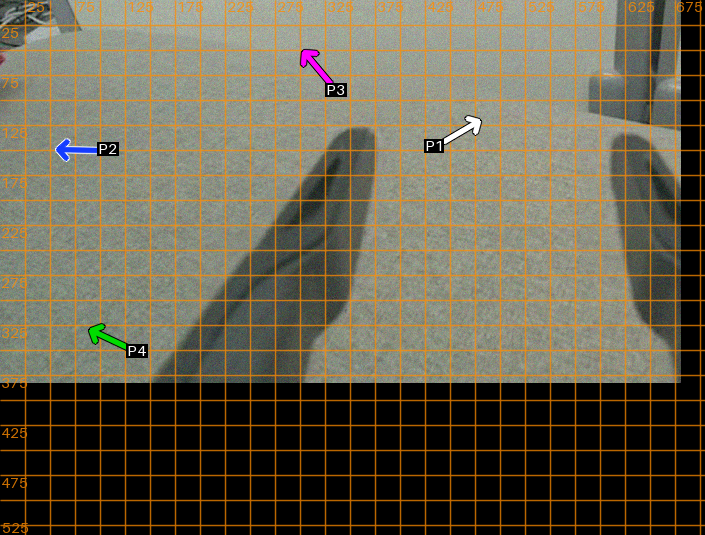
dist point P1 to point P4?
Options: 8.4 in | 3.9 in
8.4 in
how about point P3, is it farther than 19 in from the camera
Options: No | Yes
Yes
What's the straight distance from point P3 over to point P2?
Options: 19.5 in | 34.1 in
19.5 in
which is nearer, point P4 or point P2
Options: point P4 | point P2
point P4
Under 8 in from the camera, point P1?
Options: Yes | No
No
